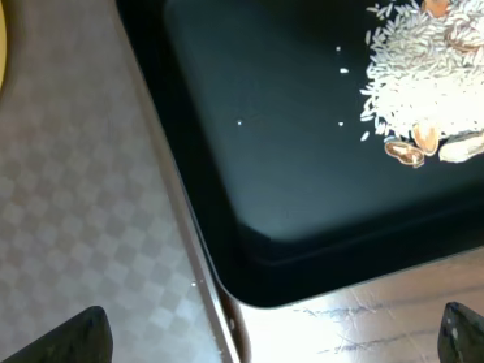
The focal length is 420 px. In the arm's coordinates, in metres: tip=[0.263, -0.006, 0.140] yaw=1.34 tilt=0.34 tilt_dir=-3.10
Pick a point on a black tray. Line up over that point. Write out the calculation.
Black tray: at (320, 216)
Where the gripper would land: (292, 222)
Gap right in the picture ≈ 0.017 m
Gap up in the picture ≈ 0.004 m
Picture right, in the arm's axes = (cos(yaw), sin(yaw)) = (cos(1.34), sin(1.34)) = (0.229, 0.973)
Picture up, in the arm's axes = (-sin(yaw), cos(yaw)) = (-0.973, 0.229)
Move = gap right × picture right + gap up × picture up = 0.017 × (0.229, 0.973) + 0.004 × (-0.973, 0.229) = (0.000, 0.017) m
New position = tip + move = (0.263, -0.006) + (0.000, 0.017) = (0.263, 0.011) m
Length of the move = √(0.000² + 0.017²) = 0.017 m
Already lined up (within 0.02 m)? 0.017 < 0.02, so yes
